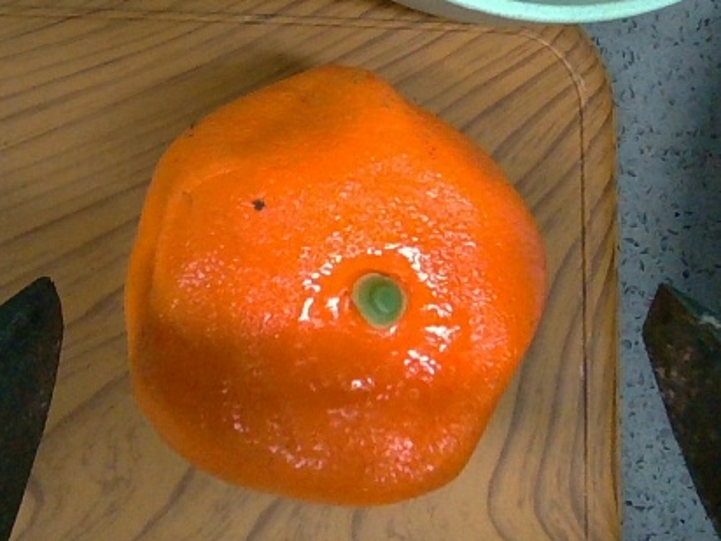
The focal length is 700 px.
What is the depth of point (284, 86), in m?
0.118
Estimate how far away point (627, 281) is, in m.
0.179
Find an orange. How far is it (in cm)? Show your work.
Position in the image: (336, 284)
Opposite edges: (224, 480), (420, 109)
Apparent span = √((420 − 224)² + (480 − 109)²) = 420 px
Actual span ≈ 6.3 cm
Distance from the camera = focal length × actual span / apparent span = 700 × 6.3 / 420 = 10.5 cm
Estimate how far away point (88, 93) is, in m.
0.148
